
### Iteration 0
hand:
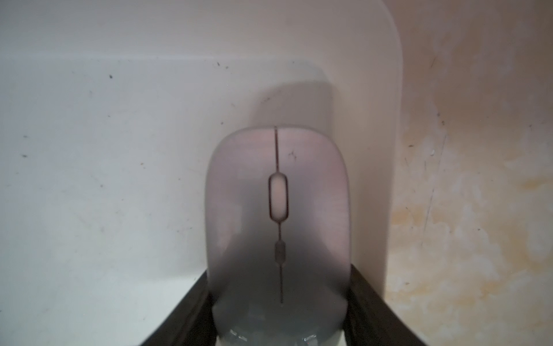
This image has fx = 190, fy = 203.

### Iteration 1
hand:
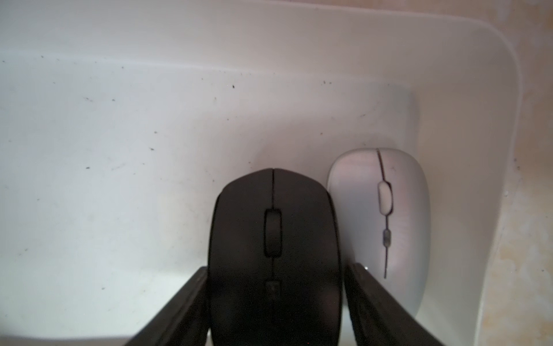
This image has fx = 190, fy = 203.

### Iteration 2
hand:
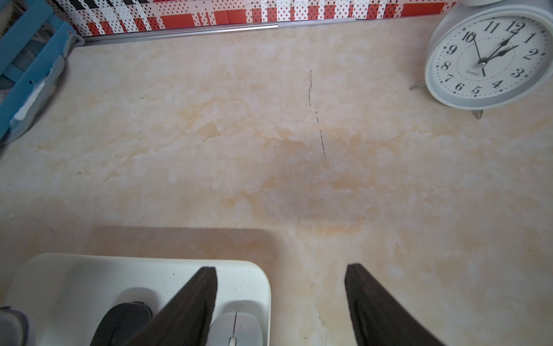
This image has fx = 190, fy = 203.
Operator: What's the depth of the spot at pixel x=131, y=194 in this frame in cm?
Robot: Approx. 26.9 cm.
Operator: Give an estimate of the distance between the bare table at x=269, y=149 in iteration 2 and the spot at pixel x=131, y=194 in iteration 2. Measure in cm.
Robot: Approx. 20.2 cm.
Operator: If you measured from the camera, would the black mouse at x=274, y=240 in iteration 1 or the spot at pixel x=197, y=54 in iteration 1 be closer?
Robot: The black mouse at x=274, y=240 in iteration 1.
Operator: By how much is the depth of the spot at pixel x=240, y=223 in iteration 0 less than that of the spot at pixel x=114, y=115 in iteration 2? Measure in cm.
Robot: 25.3 cm.
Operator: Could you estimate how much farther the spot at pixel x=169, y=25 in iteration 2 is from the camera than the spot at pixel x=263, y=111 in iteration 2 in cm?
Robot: Approx. 11.6 cm.
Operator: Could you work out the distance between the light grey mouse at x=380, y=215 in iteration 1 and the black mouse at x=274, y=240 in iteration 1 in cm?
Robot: Approx. 5.7 cm.
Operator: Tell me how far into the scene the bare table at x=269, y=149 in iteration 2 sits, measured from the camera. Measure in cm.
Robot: Approx. 27.4 cm.
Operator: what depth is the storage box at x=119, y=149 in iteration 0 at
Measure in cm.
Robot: Approx. 9.4 cm.
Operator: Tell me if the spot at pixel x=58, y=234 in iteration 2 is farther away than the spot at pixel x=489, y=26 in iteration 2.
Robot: Yes.
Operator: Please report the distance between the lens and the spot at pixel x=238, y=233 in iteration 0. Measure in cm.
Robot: Approx. 6.9 cm.
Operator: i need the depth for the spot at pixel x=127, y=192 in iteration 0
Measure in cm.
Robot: Approx. 9.7 cm.
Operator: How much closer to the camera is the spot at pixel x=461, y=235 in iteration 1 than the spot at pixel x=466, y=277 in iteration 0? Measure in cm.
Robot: 3.9 cm.
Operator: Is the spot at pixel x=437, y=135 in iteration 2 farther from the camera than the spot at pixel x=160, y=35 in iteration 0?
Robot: Yes.
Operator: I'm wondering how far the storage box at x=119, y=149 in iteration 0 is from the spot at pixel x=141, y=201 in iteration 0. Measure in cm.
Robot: Approx. 2.6 cm.
